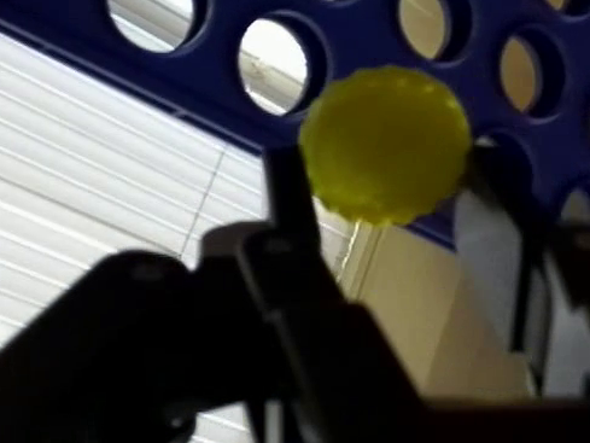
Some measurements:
Query: Cutting the print down the middle and keeping only the right piece, would you still have most of the yellow disc? Return JSON.
Result: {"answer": "yes"}
Query: Would panning the wrist camera slightly right bring the yellow disc nearer the image centre? Return JSON.
Result: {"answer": "yes"}
